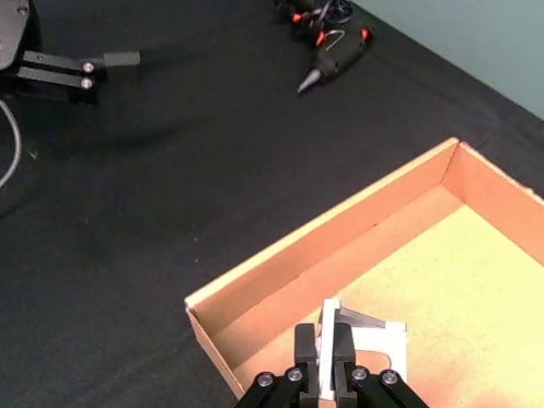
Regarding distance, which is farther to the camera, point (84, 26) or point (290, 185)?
point (84, 26)

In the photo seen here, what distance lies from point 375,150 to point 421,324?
5.54 inches

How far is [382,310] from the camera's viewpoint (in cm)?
24.4

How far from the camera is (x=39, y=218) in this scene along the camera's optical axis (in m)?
0.279

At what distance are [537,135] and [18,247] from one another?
1.272 ft

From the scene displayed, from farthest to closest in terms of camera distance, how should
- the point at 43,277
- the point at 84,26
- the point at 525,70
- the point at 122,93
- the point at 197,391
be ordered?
the point at 525,70
the point at 84,26
the point at 122,93
the point at 43,277
the point at 197,391

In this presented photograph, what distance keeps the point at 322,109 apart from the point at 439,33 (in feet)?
1.614

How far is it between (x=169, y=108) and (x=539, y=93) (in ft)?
1.834

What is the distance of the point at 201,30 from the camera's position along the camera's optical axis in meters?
0.429

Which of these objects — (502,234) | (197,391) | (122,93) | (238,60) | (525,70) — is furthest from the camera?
(525,70)

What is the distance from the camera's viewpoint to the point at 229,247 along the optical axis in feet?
0.885

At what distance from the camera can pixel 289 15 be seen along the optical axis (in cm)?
44.1

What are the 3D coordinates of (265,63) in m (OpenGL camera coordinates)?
(-0.006, 0.130, -0.395)

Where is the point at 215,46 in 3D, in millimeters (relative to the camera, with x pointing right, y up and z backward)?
(-54, 152, -411)

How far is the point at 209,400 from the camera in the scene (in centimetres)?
21.4

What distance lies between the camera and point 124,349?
0.229 meters

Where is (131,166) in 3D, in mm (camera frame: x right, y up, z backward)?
(-99, 27, -310)

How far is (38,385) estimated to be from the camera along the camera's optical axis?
0.217m

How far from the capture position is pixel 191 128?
337 mm

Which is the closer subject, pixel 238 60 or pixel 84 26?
pixel 238 60

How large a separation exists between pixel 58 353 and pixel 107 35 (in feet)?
1.016

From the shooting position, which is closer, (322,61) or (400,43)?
(322,61)

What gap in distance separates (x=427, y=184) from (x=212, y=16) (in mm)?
293
